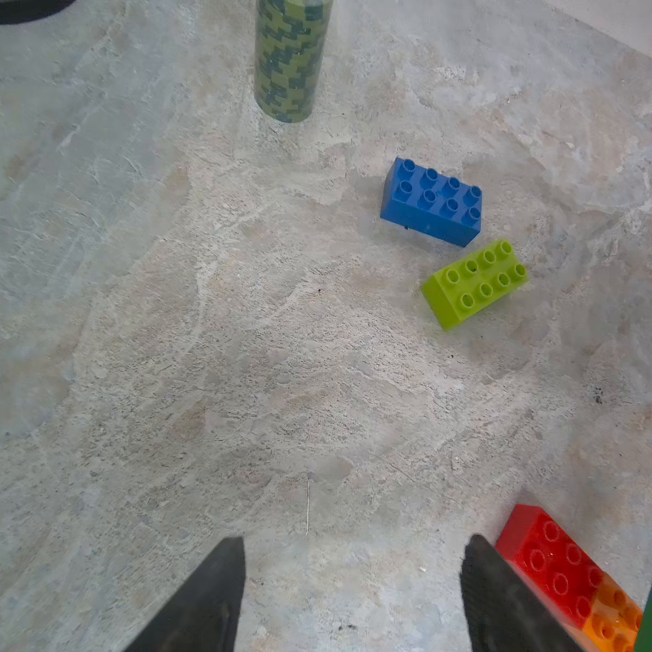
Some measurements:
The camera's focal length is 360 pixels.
Find the depth of the blue brick. Report lengths in cm. Answer: 22.2
lateral delta fingertips to the blue brick
Report lengths in cm. Answer: right by 4.5
From what the wrist cam shows, up or down to be dead-on the blue brick? Answer: up
